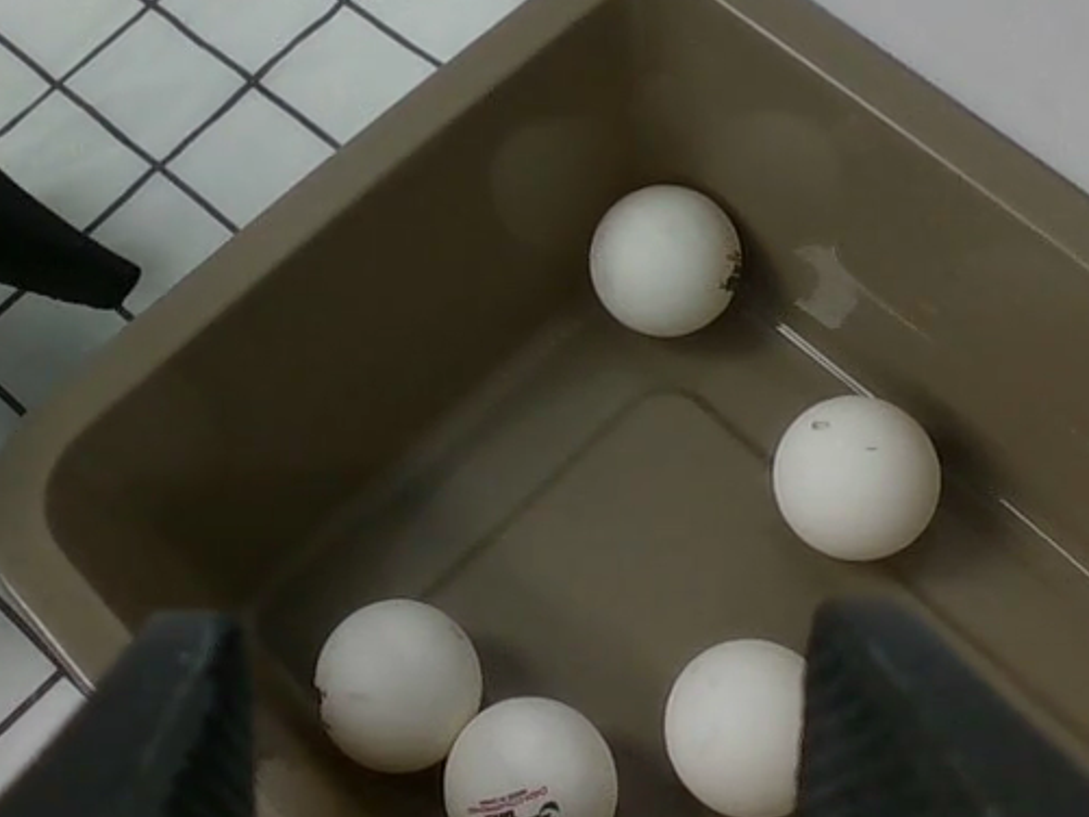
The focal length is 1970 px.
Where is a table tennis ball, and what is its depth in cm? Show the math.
Pixel: (396, 668)
Edges: (344, 753), (446, 615)
Size in pixels = sqrt((446 - 344)^2 + (753 - 615)^2) = 172 px
Real size: about 3.9 cm
Depth = focal length * real size / size in pixels = 1970 * 3.9 / 172 = 44.7 cm
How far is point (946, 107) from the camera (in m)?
0.456
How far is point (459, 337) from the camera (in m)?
0.521
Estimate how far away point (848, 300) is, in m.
0.509
